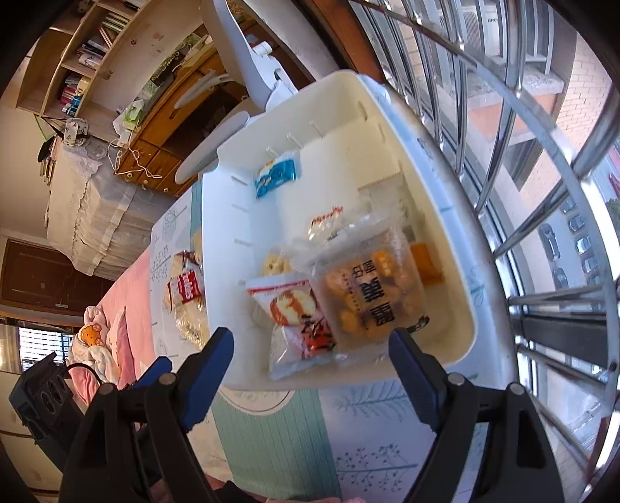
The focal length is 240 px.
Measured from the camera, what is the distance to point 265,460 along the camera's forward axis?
276 mm

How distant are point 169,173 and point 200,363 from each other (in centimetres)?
149.2

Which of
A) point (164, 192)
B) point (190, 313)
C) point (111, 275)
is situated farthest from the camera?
point (111, 275)

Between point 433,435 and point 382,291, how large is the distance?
0.585ft

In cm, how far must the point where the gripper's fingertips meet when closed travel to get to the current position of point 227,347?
4.8

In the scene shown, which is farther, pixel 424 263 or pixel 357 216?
pixel 357 216

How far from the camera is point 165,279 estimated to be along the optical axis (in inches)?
18.86

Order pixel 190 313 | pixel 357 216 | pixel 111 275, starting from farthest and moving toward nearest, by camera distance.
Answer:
pixel 111 275 > pixel 190 313 > pixel 357 216

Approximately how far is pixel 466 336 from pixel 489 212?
1.625 ft

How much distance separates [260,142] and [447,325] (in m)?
0.328

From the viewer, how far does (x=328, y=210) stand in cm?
28.9

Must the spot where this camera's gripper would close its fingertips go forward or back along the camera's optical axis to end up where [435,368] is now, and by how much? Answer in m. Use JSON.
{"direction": "back", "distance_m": 0.052}

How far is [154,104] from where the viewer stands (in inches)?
30.86

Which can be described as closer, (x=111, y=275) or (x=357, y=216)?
(x=357, y=216)

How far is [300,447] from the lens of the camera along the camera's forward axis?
0.254 m

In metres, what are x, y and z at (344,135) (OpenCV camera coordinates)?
(0.047, -0.183, 0.293)

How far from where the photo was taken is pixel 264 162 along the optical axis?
0.341 meters

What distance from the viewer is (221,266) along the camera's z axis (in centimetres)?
27.9

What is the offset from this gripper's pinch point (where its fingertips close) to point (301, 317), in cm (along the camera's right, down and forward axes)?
(-0.9, 0.9, 8.2)

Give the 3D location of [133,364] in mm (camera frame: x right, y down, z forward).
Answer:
(-874, 484, 858)

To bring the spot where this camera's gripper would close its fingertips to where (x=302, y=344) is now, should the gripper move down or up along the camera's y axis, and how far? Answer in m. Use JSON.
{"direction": "down", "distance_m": 0.035}

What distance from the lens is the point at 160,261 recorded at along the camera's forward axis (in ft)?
1.660

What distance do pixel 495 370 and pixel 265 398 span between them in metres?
0.290

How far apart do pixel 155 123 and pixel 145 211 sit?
0.680 m

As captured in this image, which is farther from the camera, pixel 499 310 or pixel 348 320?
pixel 499 310

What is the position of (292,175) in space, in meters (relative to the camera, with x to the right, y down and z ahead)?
(-0.025, -0.128, 0.315)

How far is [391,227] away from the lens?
0.183 metres
